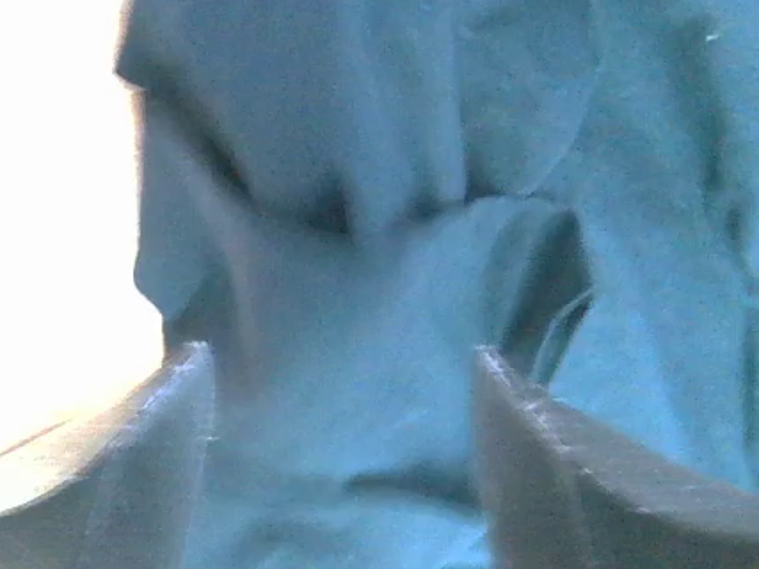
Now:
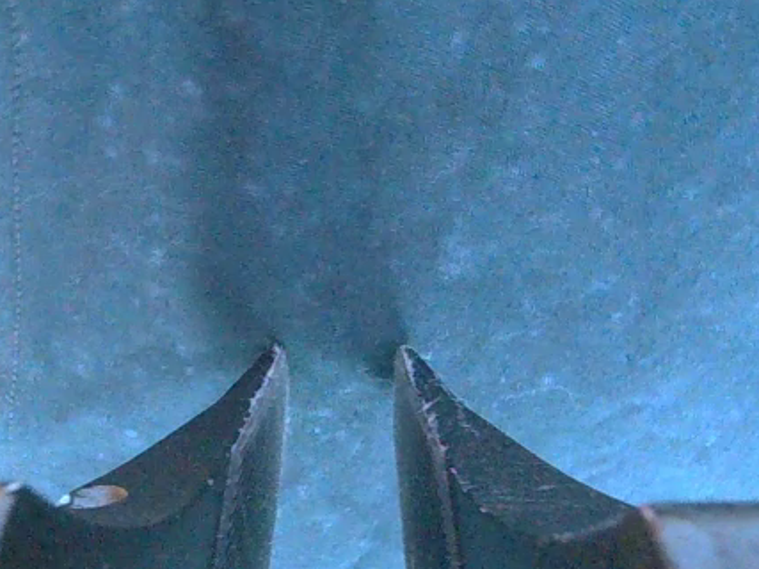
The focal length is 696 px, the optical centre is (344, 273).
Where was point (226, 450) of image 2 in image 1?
on the gripper
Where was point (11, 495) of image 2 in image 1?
on the gripper
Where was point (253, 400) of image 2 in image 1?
on the gripper
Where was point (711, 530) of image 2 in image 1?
on the gripper
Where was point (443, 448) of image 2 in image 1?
on the gripper
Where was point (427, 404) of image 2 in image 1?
on the gripper
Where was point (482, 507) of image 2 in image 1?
on the gripper
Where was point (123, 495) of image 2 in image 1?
on the gripper
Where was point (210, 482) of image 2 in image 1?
on the gripper
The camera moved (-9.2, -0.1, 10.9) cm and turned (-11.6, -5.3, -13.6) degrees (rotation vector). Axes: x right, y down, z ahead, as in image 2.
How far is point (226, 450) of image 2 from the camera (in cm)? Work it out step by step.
Same point in image 1: it moves with the camera, so can't triangulate
Estimated depth ≈ 9.1 cm
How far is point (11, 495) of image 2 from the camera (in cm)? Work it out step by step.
Same point in image 1: it moves with the camera, so can't triangulate
Estimated depth ≈ 3.4 cm
